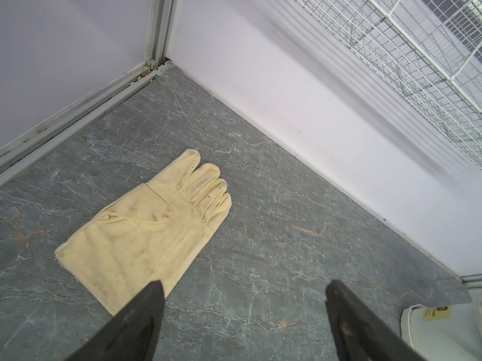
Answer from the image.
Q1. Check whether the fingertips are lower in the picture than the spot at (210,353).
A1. No.

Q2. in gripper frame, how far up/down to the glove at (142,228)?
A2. Down 10.1cm.

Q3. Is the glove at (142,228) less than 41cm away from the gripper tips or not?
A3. Yes.

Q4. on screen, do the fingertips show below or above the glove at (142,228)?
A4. Below.

